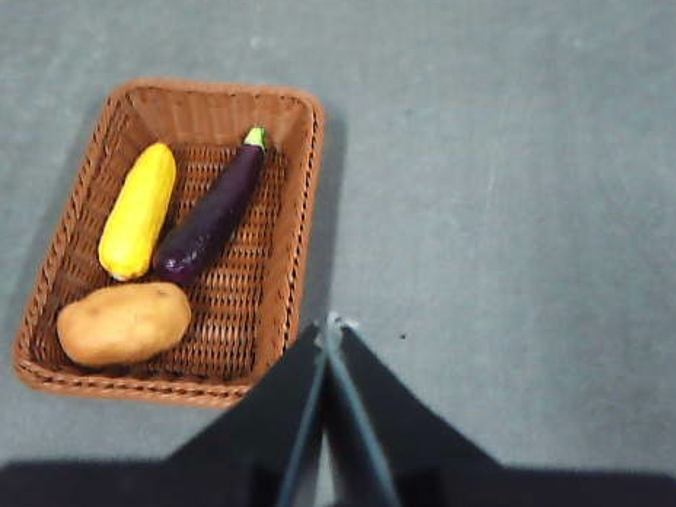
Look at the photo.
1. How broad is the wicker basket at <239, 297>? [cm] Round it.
around 19 centimeters
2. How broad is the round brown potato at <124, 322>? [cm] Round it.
around 6 centimeters
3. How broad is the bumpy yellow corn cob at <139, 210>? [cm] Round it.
around 4 centimeters
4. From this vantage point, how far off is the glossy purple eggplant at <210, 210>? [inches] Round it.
around 21 inches
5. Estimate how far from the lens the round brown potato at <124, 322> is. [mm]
around 455 millimeters
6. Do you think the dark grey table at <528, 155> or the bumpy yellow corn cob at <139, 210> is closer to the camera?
the bumpy yellow corn cob
